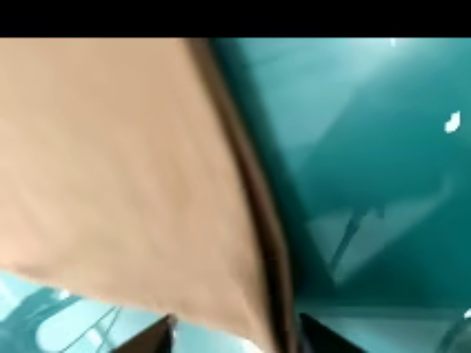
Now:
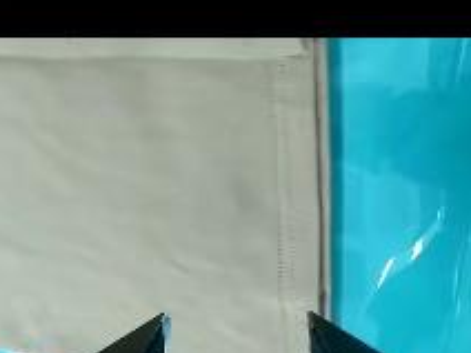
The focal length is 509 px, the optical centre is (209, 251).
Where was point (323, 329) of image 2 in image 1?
on the gripper
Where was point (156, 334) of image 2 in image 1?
on the gripper
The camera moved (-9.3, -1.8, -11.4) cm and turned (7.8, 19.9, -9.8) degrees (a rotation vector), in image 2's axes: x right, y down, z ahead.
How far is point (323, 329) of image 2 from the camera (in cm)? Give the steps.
Same point in image 1: it moves with the camera, so can't triangulate
Estimated depth ≈ 14.9 cm
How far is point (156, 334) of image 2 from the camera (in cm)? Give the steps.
Same point in image 1: it moves with the camera, so can't triangulate
Estimated depth ≈ 15.0 cm
